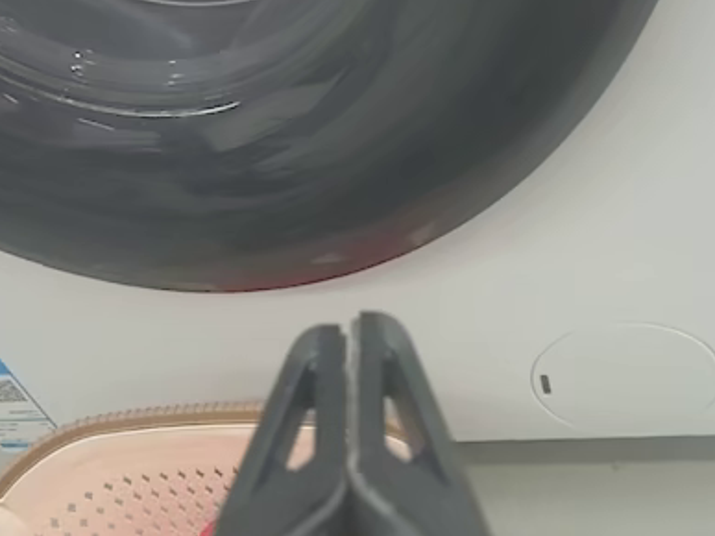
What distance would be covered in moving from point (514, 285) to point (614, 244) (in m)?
0.058

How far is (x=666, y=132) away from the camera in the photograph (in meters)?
0.392

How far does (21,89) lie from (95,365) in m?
0.189

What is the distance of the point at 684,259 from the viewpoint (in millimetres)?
447

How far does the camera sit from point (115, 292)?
51.8 cm

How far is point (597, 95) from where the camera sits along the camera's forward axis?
1.135 feet

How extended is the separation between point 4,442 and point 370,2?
0.456 metres

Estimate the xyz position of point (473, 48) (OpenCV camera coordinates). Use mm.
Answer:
(45, -86, 355)

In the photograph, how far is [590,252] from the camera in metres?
0.451

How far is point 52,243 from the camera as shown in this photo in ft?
1.547

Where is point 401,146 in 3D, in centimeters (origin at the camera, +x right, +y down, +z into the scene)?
(1.9, -5.3, 39.9)

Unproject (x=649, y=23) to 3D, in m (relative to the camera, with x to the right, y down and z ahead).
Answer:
(0.113, -0.096, 0.355)

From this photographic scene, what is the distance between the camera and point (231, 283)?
1.567 feet

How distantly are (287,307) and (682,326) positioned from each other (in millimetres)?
213

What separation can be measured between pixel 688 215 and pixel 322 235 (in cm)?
17.3

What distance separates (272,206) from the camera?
0.446 m

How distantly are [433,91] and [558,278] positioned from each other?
141 mm

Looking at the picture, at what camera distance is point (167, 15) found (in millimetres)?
473
